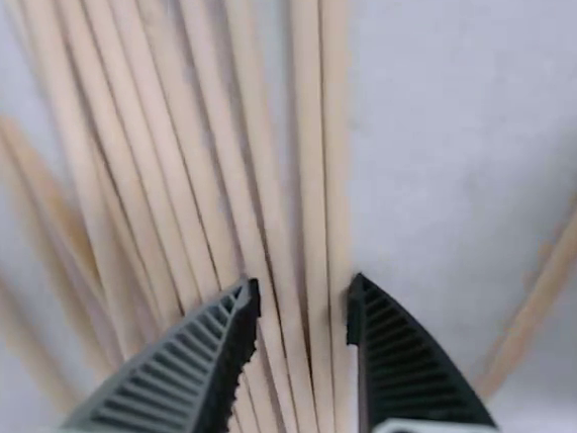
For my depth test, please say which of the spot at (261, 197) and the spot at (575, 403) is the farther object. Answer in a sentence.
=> The spot at (575, 403), it's more distant.
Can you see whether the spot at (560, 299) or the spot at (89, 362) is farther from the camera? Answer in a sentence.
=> The spot at (89, 362) is further away.
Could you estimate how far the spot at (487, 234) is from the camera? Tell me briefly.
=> 12.6 cm, roughly.
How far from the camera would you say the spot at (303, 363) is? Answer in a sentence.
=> It's roughly 13.8 cm from the lens.
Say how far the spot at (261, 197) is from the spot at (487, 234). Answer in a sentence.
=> My estimate is 6.3 cm.
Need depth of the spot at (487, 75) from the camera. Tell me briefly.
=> Approximately 10.9 cm.
